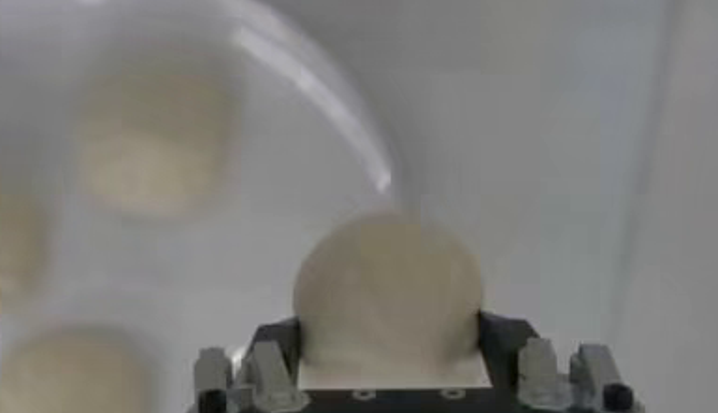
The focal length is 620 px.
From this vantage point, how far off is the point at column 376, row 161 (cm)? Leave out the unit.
37.4

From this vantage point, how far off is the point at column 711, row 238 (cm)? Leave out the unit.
41.4

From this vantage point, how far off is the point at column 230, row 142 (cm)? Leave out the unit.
34.6

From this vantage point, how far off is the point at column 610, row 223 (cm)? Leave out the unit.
45.3

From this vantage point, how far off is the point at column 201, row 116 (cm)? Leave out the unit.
33.8

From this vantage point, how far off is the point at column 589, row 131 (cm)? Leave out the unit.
43.9

